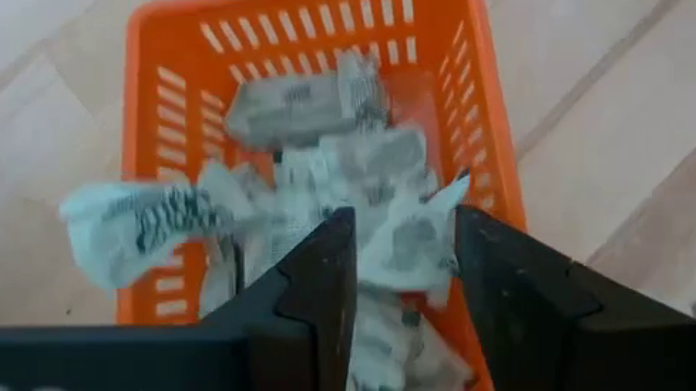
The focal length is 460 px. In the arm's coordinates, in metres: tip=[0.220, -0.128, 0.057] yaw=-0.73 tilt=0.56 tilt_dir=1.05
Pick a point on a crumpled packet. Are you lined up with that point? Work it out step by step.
Crumpled packet: at (399, 235)
Where the gripper would land: (407, 223)
Gap right in the picture ≈ -0.003 m
Gap up in the picture ≈ -0.004 m
Picture right, in the arm's axes = (cos(yaw), sin(yaw)) = (cos(-0.73), sin(-0.73)) = (0.745, -0.667)
Picture up, in the arm's axes = (-sin(yaw), cos(yaw)) = (0.667, 0.745)
Move = gap right · picture right + gap up · picture up = -0.003 · (0.745, -0.667) + (-0.004) · (0.667, 0.745) = (-0.005, -0.001) m
New position = tip + move = (0.220, -0.128) + (-0.005, -0.001) = (0.215, -0.129) m
Distance to move = √((-0.005)² + (-0.001)²) = 0.005 m
Lined up (within 0.02 m)? 0.005 < 0.02, so yes
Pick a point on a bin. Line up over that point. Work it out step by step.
Bin: at (461, 107)
Where the gripper would land: (407, 223)
Gap right in the picture ≈ 0.019 m
Gap up in the picture ≈ 0.039 m
Picture right, in the arm's axes = (cos(yaw), sin(yaw)) = (cos(-0.73), sin(-0.73)) = (0.745, -0.667)
Picture up, in the arm's axes = (-sin(yaw), cos(yaw)) = (0.667, 0.745)
Move = gap right · picture right + gap up · picture up = 0.019 · (0.745, -0.667) + 0.039 · (0.667, 0.745) = (0.040, 0.016) m
New position = tip + move = (0.220, -0.128) + (0.040, 0.016) = (0.260, -0.112) m
Distance to move = √(0.040² + 0.016²) = 0.043 m
Lined up before the move (within 0.02 m)? 0.043 ≥ 0.02, so no
